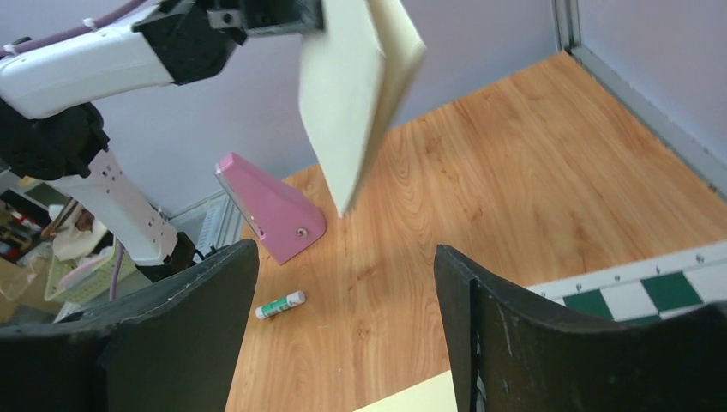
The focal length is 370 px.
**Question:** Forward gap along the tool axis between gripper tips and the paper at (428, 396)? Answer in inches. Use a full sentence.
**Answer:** The forward offset of the paper at (428, 396) from the gripper's fingertips along the gripper's pointing direction is 0.5in.

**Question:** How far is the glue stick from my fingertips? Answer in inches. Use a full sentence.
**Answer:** The glue stick lies roughly 17.6in from the fingertips.

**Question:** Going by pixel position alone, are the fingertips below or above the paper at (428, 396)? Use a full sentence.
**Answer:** In the camera image, the fingertips are above the paper at (428, 396).

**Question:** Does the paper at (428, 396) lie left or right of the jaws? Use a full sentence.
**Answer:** The side of the gripper that the paper at (428, 396) is on is the right.

